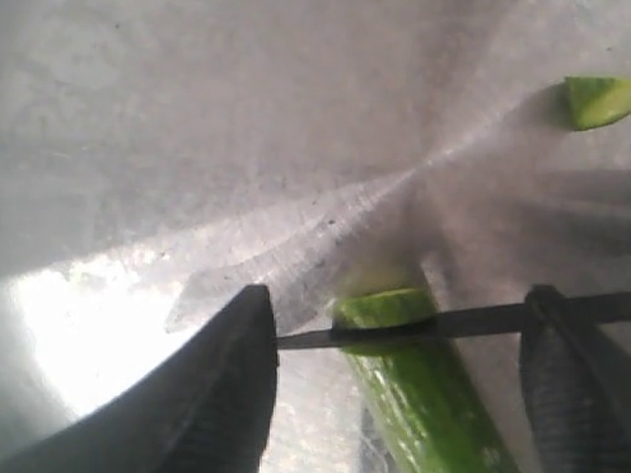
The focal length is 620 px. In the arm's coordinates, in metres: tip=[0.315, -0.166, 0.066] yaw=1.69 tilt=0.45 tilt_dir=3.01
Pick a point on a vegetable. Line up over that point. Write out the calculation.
Vegetable: at (415, 396)
Where the gripper would land: (383, 305)
Error right in the image: about 0.007 m
Error up in the image: about -0.020 m
Image right, in the arm's axes = (cos(yaw), sin(yaw)) = (cos(1.69), sin(1.69)) = (-0.119, 0.993)
Image up, in the arm's axes = (-sin(yaw), cos(yaw)) = (-0.993, -0.119)
Move = error right * image right + error up * image up = 0.007 * (-0.119, 0.993) + (-0.020) * (-0.993, -0.119) = (0.019, 0.009) m
Target = tip + move = (0.315, -0.166) + (0.019, 0.009) = (0.334, -0.157) m
Length of the move = sqrt(0.019^2 + 0.009^2) = 0.021 m
Already lined up (within 0.02 m)? 0.021 >= 0.02, so no
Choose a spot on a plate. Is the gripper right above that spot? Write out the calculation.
Plate: at (242, 79)
Where the gripper would land: (383, 305)
Error right in the image: about -0.036 m
Error up in the image: about 0.057 m
Image right, in the arm's axes = (cos(yaw), sin(yaw)) = (cos(1.69), sin(1.69)) = (-0.119, 0.993)
Image up, in the arm's axes = (-sin(yaw), cos(yaw)) = (-0.993, -0.119)
Move = error right * image right + error up * image up = -0.036 * (-0.119, 0.993) + 0.057 * (-0.993, -0.119) = (-0.052, -0.043) m
Target = tip + move = (0.315, -0.166) + (-0.052, -0.043) = (0.263, -0.209) m
Length of the move = sqrt((-0.052)^2 + (-0.043)^2) = 0.067 m
Lined up (within 0.02 m)? 0.067 >= 0.02, so no
